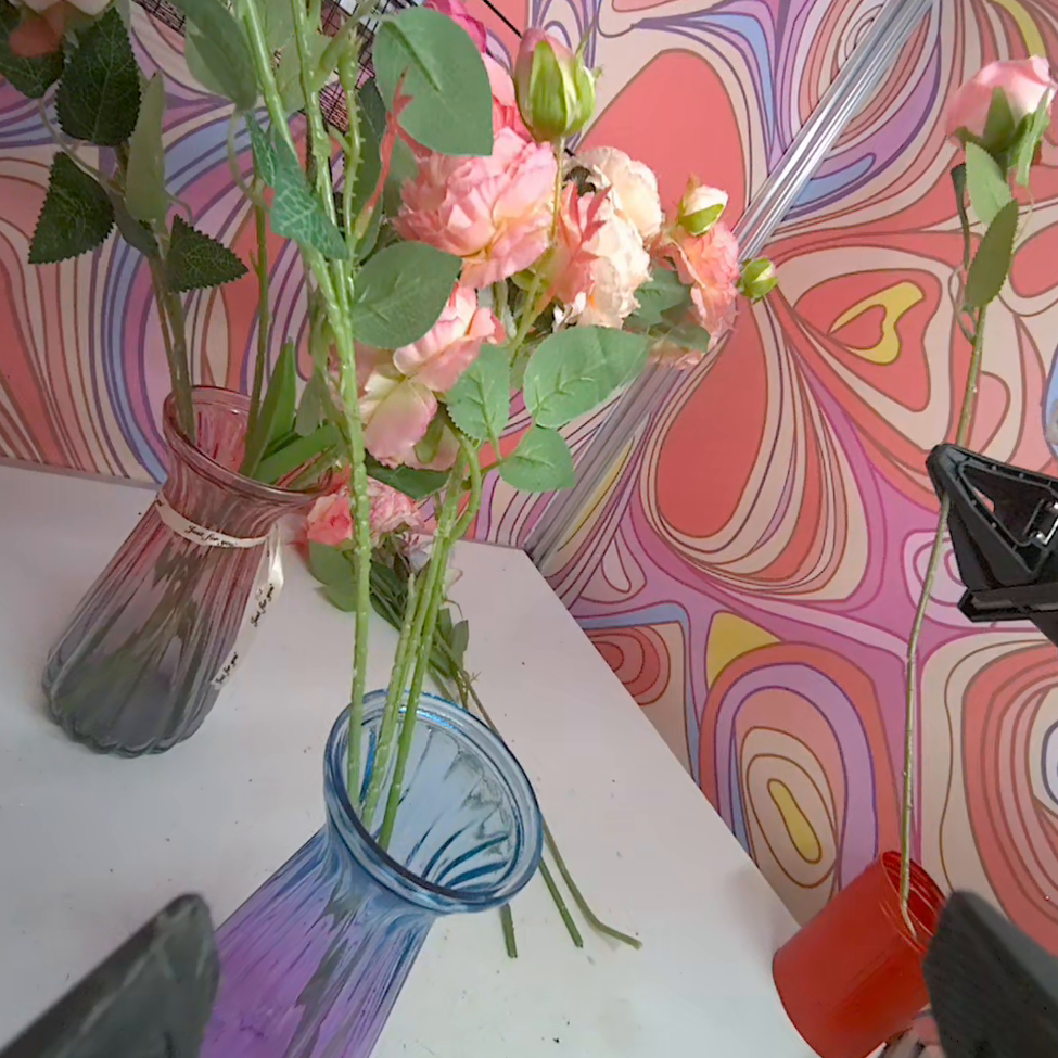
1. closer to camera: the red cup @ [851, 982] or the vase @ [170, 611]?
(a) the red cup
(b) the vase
(b) the vase
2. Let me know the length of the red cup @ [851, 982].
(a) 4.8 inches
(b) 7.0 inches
(b) 7.0 inches
